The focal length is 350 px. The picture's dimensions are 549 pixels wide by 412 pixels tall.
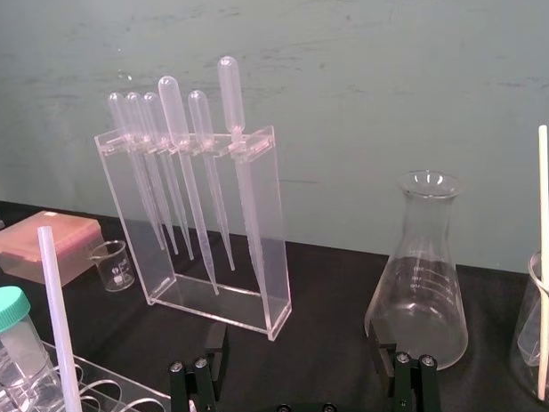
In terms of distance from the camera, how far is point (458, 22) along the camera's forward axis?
498 mm

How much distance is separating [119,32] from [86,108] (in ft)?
0.777

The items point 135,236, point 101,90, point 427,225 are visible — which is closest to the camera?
point 427,225

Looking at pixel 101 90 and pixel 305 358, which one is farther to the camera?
pixel 101 90

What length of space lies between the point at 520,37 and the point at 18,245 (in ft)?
2.338

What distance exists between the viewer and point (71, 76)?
85.9 centimetres

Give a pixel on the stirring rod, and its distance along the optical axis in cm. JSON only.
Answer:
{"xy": [57, 320], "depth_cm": 18.2}

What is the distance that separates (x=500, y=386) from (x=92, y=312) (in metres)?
0.392

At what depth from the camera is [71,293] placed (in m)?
0.421

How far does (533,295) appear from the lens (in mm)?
243

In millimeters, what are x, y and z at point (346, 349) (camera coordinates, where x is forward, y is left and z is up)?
(303, -63, -125)

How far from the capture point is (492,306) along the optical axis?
326mm

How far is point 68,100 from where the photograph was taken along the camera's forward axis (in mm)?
900

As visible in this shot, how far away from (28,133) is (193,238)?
0.847 m

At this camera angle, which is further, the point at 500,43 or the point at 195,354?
the point at 500,43

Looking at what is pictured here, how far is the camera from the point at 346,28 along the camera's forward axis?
56.2 cm

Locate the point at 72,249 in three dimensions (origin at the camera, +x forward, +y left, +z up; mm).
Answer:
(438, 253, -55)

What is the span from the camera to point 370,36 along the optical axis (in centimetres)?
55.2
